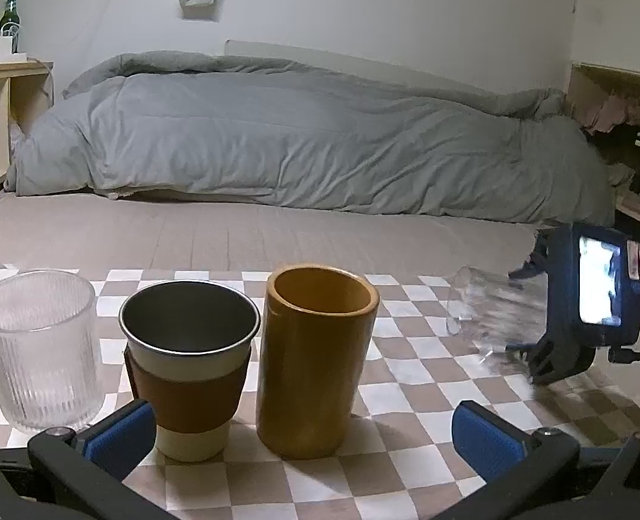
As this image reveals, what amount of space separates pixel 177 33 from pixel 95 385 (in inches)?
51.45

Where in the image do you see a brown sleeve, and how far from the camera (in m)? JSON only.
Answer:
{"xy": [190, 401], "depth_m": 0.241}

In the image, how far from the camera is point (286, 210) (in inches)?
42.29

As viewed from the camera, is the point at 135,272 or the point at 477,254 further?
the point at 477,254

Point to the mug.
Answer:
(495, 315)

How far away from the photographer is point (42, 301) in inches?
9.14

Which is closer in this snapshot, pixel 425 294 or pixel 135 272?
pixel 135 272

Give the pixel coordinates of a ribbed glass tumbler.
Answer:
(41, 348)

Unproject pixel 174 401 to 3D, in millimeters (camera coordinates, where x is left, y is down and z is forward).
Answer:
(83, 80, 239)

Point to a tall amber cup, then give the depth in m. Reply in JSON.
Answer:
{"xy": [317, 360], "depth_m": 0.261}

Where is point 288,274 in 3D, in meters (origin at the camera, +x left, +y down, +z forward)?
(0.021, 0.010, 0.292)

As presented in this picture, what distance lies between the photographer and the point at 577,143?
1399 millimetres

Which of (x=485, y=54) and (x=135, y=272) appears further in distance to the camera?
(x=485, y=54)

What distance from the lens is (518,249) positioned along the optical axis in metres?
1.045

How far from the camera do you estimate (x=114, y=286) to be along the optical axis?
45.9cm

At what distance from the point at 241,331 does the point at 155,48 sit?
128.1cm

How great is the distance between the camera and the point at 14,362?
0.184 metres

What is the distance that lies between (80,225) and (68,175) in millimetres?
216

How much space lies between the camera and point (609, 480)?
0.066 metres

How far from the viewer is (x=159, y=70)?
1.166 m

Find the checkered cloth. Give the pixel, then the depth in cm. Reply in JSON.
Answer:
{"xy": [384, 468], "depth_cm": 29.1}

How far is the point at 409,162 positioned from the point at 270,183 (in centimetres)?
40.3
